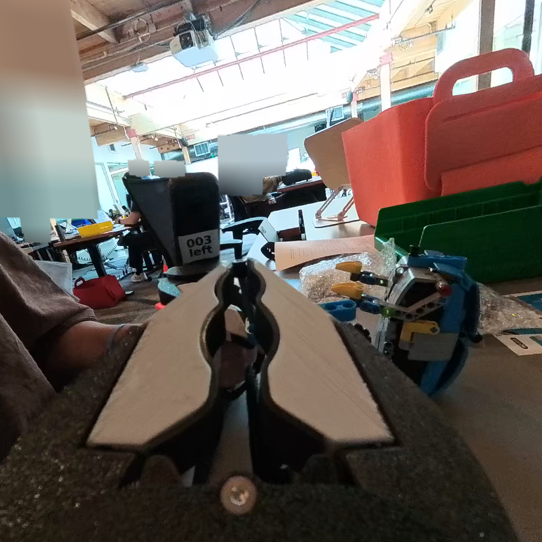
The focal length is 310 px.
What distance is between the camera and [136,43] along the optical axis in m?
4.48

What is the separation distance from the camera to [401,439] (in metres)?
0.06

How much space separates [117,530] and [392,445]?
0.05 meters

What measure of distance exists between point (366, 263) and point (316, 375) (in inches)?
18.25

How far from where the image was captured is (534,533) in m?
0.17

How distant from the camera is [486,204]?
631 millimetres

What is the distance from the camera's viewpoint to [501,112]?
60.8 cm

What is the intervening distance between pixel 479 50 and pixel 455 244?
554.8cm

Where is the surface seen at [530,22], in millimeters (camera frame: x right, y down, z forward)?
(1629, -1560, 2317)

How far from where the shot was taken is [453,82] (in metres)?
0.61

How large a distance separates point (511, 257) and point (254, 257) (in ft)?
1.89

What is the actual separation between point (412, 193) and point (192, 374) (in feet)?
2.26

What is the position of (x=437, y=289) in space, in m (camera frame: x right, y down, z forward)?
(0.114, 0.015, 0.229)

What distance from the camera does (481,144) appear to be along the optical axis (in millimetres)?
619

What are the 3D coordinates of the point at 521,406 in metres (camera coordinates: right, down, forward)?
(0.194, 0.109, 0.257)

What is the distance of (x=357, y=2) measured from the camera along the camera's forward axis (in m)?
5.07

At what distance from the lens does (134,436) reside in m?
0.06

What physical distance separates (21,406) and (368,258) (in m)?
0.49
